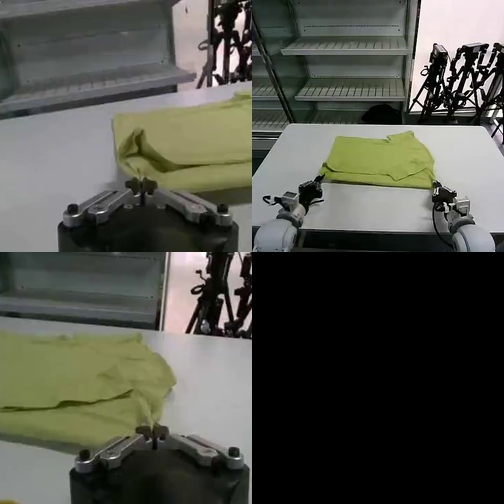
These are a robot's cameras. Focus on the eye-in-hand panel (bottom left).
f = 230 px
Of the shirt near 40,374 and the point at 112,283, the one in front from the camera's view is the shirt near 40,374.
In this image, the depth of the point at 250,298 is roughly 1026 mm.
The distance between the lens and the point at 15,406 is 276 mm.
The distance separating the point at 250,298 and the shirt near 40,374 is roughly 1054 mm.
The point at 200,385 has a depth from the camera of 334 mm.
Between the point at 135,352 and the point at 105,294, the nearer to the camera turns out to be the point at 135,352.
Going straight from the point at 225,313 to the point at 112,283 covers 647 mm.
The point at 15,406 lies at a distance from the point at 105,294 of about 1175 mm.
